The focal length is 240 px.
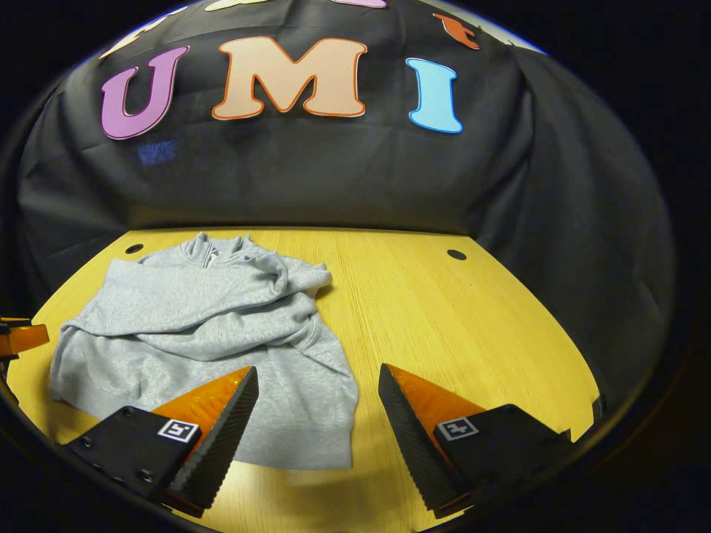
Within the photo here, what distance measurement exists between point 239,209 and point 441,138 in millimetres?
580

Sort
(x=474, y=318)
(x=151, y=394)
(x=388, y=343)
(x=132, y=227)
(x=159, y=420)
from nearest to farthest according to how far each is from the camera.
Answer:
1. (x=159, y=420)
2. (x=151, y=394)
3. (x=388, y=343)
4. (x=474, y=318)
5. (x=132, y=227)

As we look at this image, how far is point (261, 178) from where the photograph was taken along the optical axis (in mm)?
508

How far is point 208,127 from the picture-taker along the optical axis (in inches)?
15.24

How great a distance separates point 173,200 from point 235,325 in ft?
1.592

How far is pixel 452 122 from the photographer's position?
507 millimetres

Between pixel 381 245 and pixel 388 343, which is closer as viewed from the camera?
pixel 388 343

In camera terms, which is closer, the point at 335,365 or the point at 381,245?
the point at 335,365

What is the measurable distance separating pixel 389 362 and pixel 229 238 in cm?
48.5

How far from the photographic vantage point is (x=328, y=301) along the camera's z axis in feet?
1.236

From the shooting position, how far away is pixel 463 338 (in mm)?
327

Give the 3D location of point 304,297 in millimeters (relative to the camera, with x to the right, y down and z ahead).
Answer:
(-71, 50, 323)

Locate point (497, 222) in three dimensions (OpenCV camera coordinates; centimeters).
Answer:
(49.5, -17.2, 70.6)

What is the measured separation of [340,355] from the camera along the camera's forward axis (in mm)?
264

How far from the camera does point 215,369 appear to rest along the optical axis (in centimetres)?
22.0

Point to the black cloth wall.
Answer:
(321,177)

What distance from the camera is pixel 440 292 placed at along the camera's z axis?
432mm

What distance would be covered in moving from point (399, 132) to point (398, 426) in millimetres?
636
